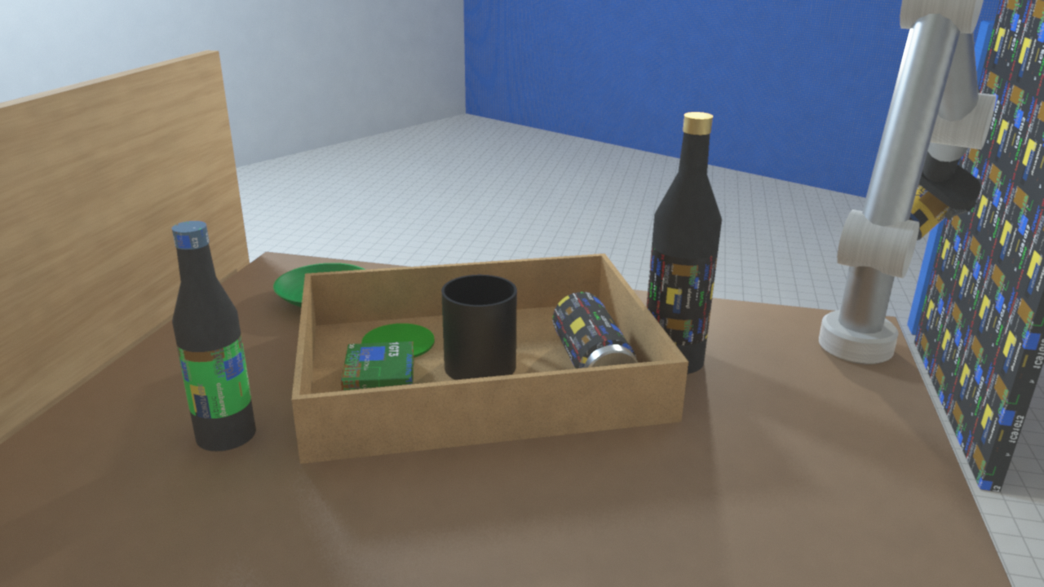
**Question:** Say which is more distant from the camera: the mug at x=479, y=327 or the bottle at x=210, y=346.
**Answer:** The mug.

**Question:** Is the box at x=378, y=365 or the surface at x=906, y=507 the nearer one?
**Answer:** The surface at x=906, y=507.

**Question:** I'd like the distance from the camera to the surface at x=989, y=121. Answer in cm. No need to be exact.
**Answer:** ~103cm.

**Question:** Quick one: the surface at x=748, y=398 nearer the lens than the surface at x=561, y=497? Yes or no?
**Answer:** No.

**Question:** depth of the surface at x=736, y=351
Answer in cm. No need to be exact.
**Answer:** ~101cm.

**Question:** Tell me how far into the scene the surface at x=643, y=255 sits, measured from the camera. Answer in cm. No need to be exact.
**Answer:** ~293cm.

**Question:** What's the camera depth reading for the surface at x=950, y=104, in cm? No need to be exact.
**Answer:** ~99cm.

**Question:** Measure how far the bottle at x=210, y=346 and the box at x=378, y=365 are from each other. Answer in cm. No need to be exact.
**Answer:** ~20cm.

